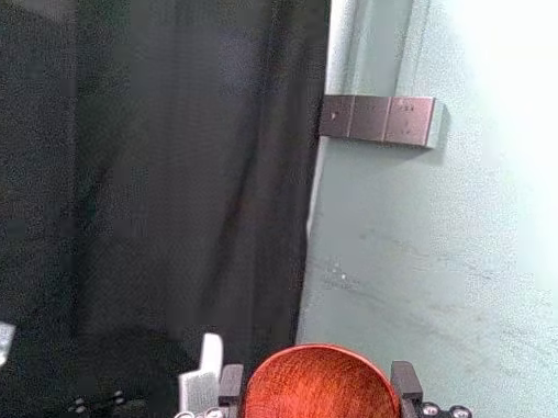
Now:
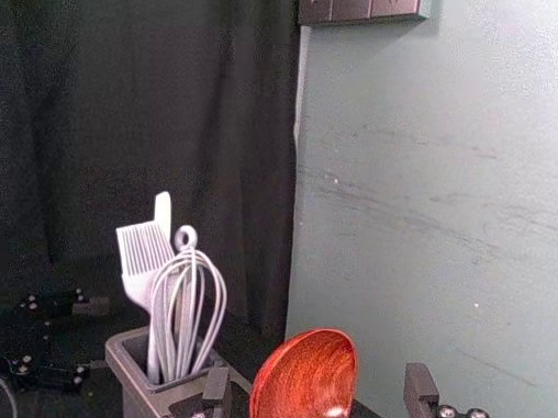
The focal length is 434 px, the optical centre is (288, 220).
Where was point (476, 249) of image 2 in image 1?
[470, 359]
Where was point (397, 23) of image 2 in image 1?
[405, 148]
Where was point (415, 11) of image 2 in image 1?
[424, 144]
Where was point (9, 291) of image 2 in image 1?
[34, 367]
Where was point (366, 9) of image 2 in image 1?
[380, 133]
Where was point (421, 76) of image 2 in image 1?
[426, 196]
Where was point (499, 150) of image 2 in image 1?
[493, 273]
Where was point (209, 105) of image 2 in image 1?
[232, 200]
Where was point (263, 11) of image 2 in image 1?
[287, 121]
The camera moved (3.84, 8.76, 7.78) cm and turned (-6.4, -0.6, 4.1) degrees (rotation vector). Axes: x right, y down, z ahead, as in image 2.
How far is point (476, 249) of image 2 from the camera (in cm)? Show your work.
In image 1: (470, 359)
Lens distortion: small
With the camera's turn undone = (470, 359) rotated by (6.4, 0.6, -4.1) degrees = (478, 295)
Shift in y = 295 − 249 = 46 px
Pixels from centre = 295 − 220 = 75 px
Depth = (focal length × move down − pixels from centre × move ahead) ÷ shift = (434 × 8.76 − 75 × 7.78) ÷ 46 = (3801.84 − 583.5) ÷ 46 = 3218.34 ÷ 46 = 70.0 cm
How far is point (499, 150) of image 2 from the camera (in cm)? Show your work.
In image 1: (493, 273)
Lens distortion: small
With the camera's turn undone = (493, 273) rotated by (6.4, 0.6, -4.1) degrees = (499, 210)
Shift in y = 210 − 150 = 60 px
Pixels from centre = 210 − 220 = -10 px
Depth = (focal length × move down − pixels from centre × move ahead) ÷ shift = (434 × 8.76 − (-10) × 7.78) ÷ 60 = (3801.84 − (-77.8)) ÷ 60 = 3879.64 ÷ 60 = 64.7 cm
